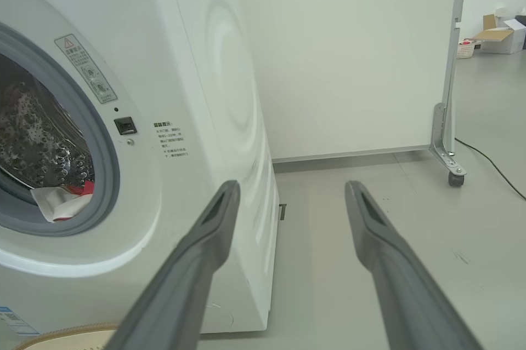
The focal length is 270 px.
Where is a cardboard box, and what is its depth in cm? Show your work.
Pixel: (502, 40)
Endpoints: (481, 31), (523, 41)
Span in pixels = √((523 − 481)² + (41 − 31)²) = 43 px
Actual span ≈ 40.4 cm
Depth = focal length × actual span / span in pixels = 270 × 40.4 / 43 = 253.7 cm
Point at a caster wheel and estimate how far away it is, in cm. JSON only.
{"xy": [456, 179], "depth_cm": 81.6}
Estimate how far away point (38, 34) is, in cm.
27.6
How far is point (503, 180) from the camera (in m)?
0.821
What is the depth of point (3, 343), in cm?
59.5
